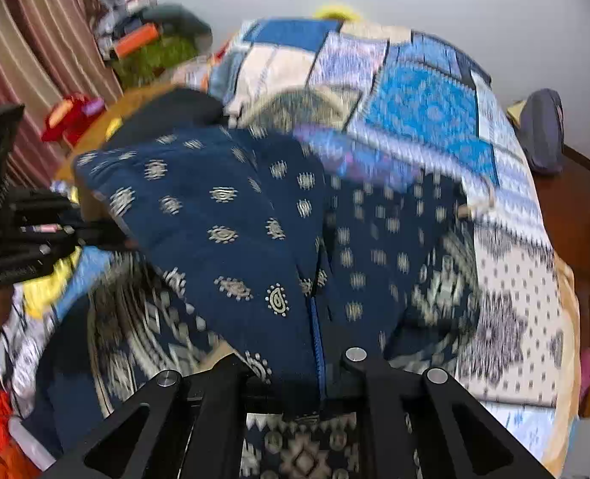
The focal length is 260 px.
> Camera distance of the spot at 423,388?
Its depth is about 2.5 in.
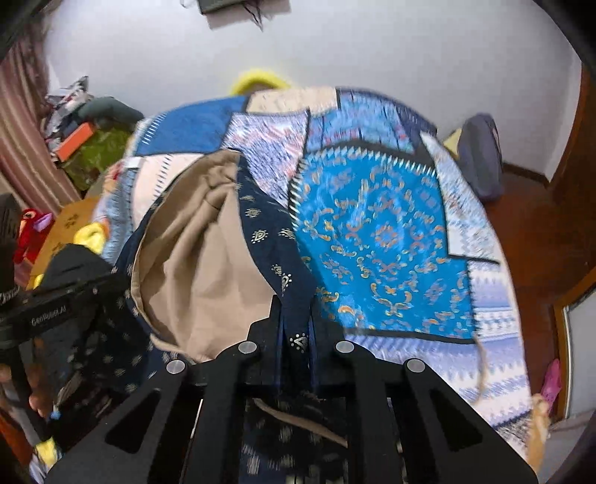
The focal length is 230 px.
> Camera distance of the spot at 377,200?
Its depth is about 11.6 in.
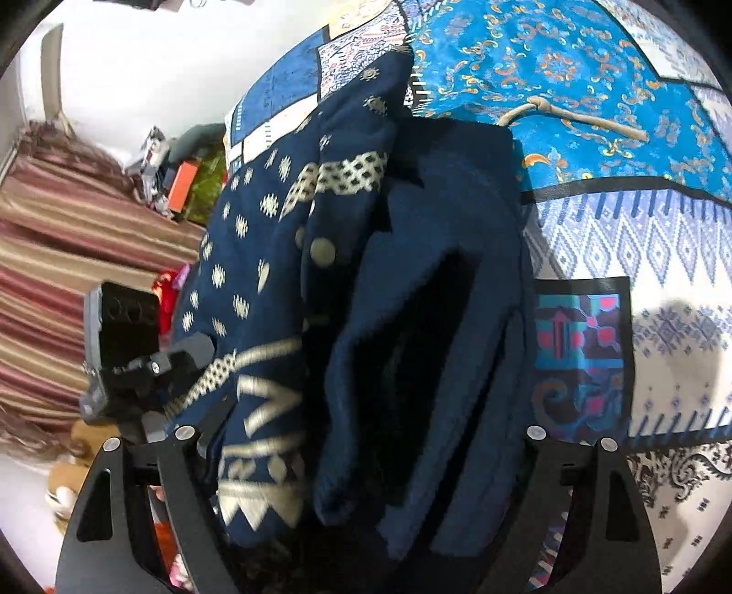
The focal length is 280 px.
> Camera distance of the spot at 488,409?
Its depth is about 2.8 in.
